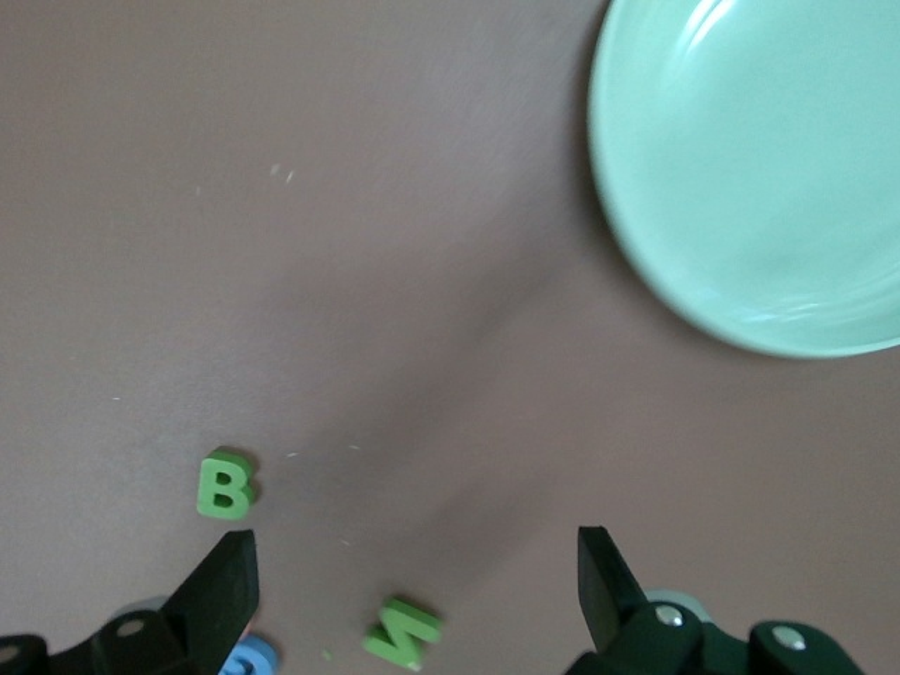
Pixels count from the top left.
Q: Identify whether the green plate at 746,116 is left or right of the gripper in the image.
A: Right.
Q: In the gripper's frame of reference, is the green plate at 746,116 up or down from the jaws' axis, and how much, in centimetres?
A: Up 14.4 cm.
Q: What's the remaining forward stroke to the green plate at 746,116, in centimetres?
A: 7.4 cm.
